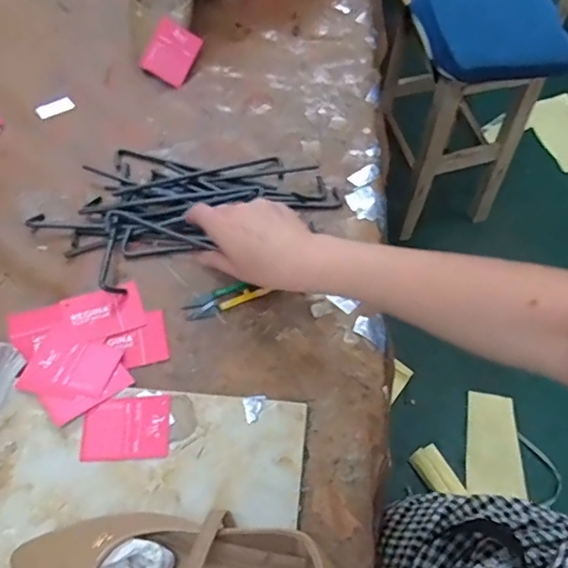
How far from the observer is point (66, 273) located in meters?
0.584

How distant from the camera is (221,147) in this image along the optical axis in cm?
70.3

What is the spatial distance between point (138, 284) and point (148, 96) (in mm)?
299

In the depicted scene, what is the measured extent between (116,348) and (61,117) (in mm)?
353

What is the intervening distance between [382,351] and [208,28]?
531 millimetres

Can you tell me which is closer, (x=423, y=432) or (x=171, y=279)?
(x=171, y=279)

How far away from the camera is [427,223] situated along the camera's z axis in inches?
60.94

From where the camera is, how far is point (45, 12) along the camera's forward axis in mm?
834

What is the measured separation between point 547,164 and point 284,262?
1.513m

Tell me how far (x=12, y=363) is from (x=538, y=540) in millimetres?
480

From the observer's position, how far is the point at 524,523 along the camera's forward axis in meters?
0.485

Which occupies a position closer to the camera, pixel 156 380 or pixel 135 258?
pixel 156 380

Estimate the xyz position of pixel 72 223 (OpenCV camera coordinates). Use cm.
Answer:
(-22.8, -6.4, 62.7)

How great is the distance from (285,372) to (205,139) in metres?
0.336

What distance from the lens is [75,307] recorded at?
0.563 m

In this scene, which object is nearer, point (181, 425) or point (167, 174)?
point (181, 425)

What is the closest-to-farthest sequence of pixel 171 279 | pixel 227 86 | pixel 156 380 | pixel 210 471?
pixel 210 471 → pixel 156 380 → pixel 171 279 → pixel 227 86

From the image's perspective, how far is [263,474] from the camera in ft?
1.515

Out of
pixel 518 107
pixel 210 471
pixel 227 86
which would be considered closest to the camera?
pixel 210 471

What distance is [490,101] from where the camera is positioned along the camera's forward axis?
4.764 ft

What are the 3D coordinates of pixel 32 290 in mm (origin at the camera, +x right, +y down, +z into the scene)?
(-252, 8, 578)

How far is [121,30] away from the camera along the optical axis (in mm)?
819

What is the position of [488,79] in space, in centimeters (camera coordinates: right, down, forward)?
(39.7, -39.4, 110.3)
